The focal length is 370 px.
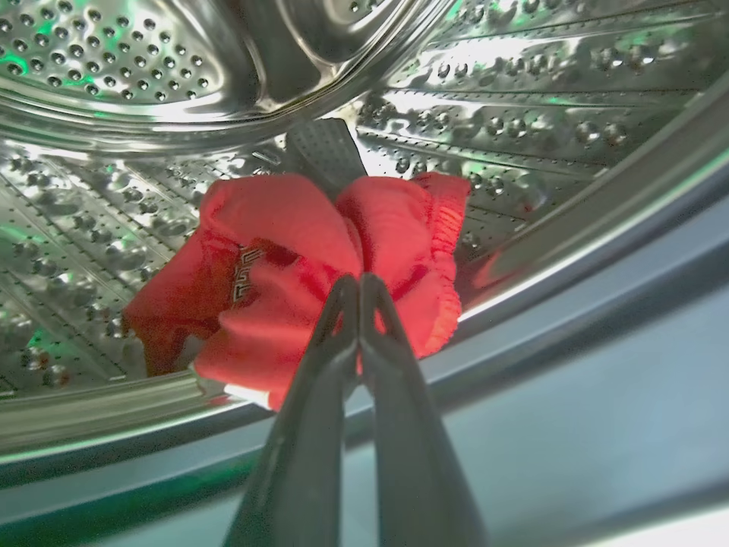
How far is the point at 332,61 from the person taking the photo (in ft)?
1.169

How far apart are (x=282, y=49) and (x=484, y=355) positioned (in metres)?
0.326

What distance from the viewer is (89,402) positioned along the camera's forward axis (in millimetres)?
141

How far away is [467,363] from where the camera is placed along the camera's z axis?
5.61 inches

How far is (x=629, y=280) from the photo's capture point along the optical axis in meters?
0.134

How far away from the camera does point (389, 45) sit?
35.5 centimetres

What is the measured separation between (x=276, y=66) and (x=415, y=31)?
5.30 inches

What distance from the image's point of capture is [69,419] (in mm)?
136

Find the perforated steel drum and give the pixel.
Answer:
[74, 69]

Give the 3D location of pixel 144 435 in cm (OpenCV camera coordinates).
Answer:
(-8.2, 6.1, 14.1)

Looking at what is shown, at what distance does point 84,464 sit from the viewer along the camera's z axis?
13.0 cm

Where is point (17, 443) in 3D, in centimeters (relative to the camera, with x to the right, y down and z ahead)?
(-11.7, 5.7, 12.3)

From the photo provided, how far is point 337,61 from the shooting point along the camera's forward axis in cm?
35.7
